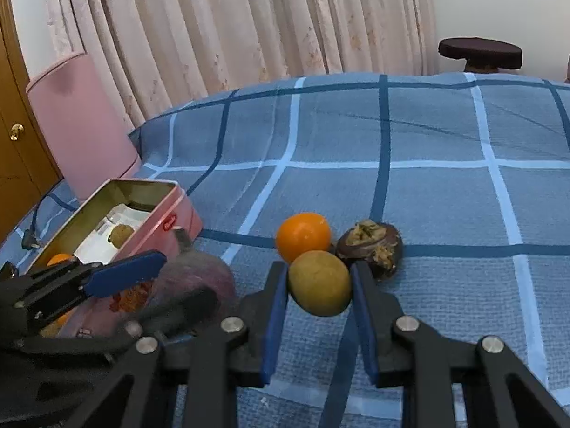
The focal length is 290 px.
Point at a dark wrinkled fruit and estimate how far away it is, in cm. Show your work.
Pixel: (373, 242)
Edge pixels: (344, 233), (400, 260)
Span in pixels = √((400 − 344)² + (260 − 233)²) = 62 px
Physical span ≈ 3.8 cm
Distance from the camera = focal length × physical span ÷ span in pixels = 290 × 3.8 ÷ 62 = 17.8 cm
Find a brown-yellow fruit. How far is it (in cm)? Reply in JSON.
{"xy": [319, 278], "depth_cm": 10.7}
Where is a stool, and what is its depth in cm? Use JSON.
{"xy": [484, 55], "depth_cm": 143.7}
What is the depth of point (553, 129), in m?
0.213
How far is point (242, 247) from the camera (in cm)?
21.6
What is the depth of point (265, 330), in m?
0.077
